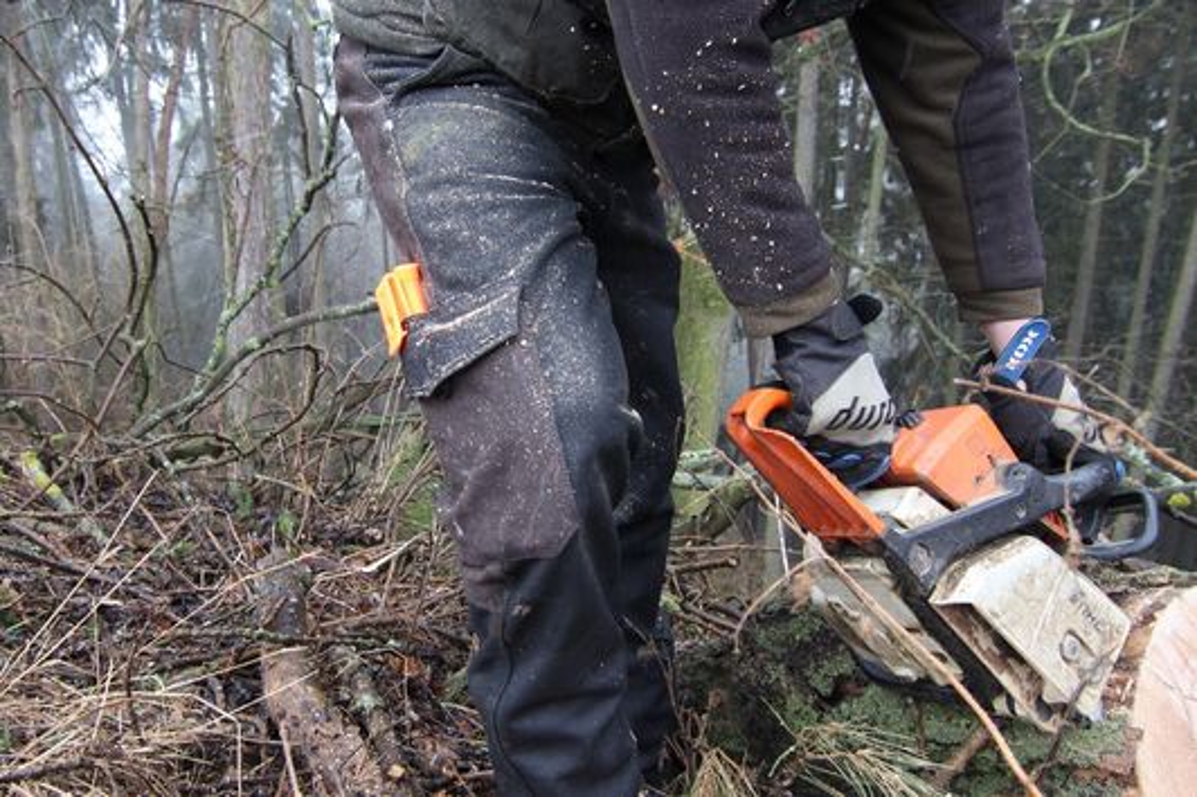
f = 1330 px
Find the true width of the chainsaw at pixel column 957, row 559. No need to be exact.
229 millimeters
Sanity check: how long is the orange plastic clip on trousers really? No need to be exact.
82 millimeters
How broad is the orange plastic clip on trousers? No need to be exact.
47 millimeters
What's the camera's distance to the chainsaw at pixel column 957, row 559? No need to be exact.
1179 millimeters
